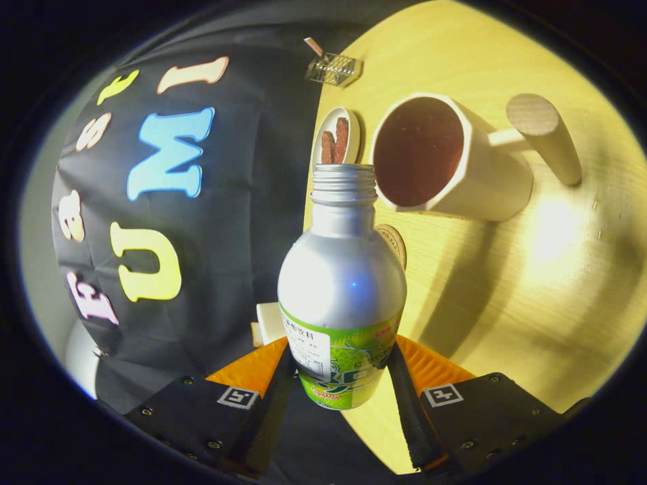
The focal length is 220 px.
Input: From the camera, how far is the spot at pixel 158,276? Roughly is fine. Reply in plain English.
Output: Estimated at 58 cm.
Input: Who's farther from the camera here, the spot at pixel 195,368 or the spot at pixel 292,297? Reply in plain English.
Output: The spot at pixel 195,368 is the farther one.
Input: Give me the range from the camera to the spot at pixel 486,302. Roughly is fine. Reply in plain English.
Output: Estimated at 17 cm.
